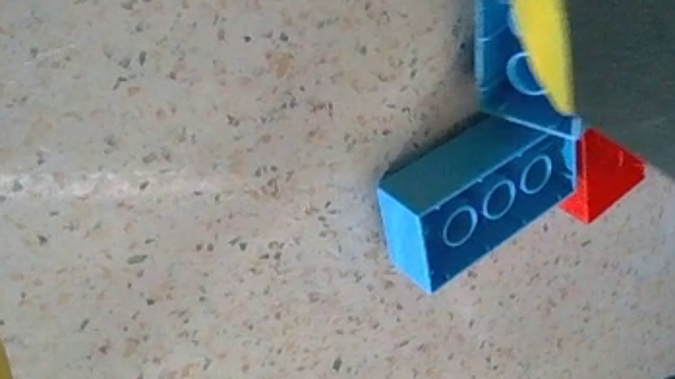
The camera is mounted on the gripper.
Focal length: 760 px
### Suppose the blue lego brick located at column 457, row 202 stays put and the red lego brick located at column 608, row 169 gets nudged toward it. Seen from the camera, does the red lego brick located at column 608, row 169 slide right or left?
left

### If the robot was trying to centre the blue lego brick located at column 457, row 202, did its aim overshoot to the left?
yes

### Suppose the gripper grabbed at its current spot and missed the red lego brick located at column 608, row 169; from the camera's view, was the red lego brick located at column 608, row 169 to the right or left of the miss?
right

